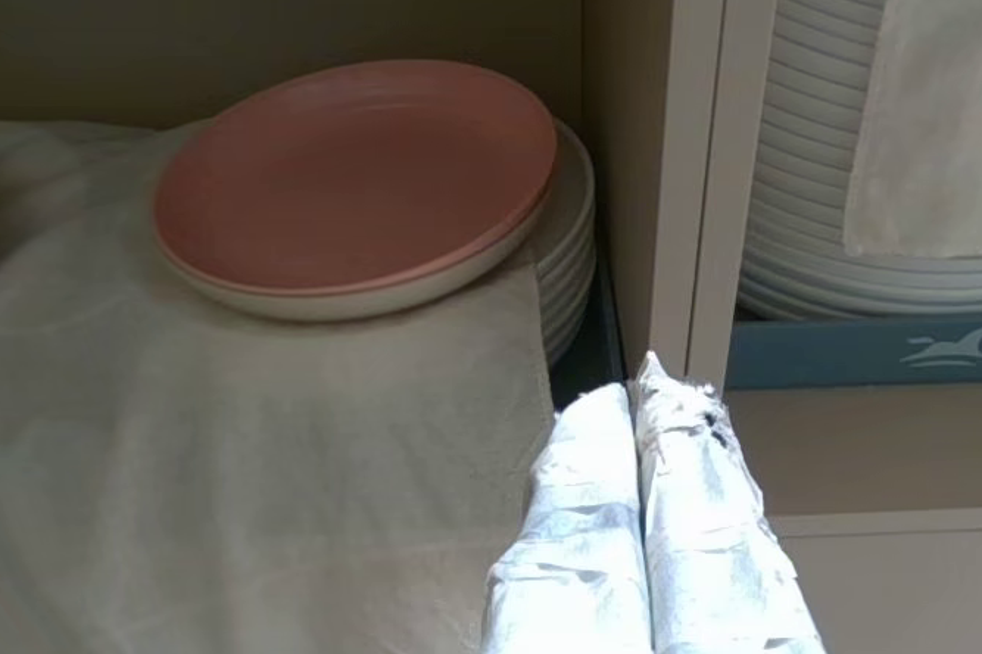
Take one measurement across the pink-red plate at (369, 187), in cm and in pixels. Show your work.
Actual span ≈ 18.0 cm
Endpoints: (155, 226), (555, 155)
Span in pixels = √((555 − 155)² + (226 − 155)²) = 406 px
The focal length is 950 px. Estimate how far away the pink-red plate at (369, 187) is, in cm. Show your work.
Depth = focal length × actual span / span in pixels = 950 × 18.0 / 406 = 42.1 cm
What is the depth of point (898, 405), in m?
0.454
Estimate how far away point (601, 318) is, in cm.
44.4
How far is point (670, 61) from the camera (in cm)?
27.0
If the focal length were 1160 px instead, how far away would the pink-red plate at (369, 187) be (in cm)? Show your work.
Depth = focal length × actual span / span in pixels = 1160 × 18.0 / 406 = 51.4 cm
